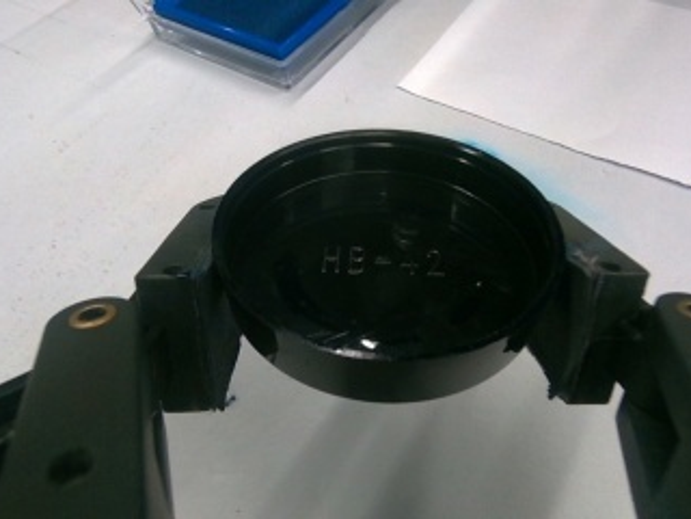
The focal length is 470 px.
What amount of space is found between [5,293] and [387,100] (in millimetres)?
161

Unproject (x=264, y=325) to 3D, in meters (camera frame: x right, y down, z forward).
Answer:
(-0.013, 0.010, 0.073)

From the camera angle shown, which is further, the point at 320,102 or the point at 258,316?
the point at 320,102

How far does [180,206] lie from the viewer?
0.578 feet

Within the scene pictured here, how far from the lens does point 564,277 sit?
0.276ft

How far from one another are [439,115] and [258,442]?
0.139 meters

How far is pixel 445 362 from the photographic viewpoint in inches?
2.77

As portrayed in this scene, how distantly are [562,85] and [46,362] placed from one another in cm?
20.3

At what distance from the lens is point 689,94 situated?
18.4 cm

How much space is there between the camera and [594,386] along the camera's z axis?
0.082 m

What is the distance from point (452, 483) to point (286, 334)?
0.250 ft

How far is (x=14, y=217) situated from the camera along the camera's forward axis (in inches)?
7.11

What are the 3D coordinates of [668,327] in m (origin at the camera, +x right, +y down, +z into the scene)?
(0.048, 0.010, 0.068)

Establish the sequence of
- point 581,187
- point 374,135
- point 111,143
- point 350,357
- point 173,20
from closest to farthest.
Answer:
point 350,357 < point 374,135 < point 581,187 < point 111,143 < point 173,20

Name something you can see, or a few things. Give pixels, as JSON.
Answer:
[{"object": "black round cap", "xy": [381, 260]}]

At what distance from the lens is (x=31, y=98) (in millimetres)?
220

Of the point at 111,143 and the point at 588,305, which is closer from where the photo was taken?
the point at 588,305

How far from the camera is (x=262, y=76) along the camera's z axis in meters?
0.210
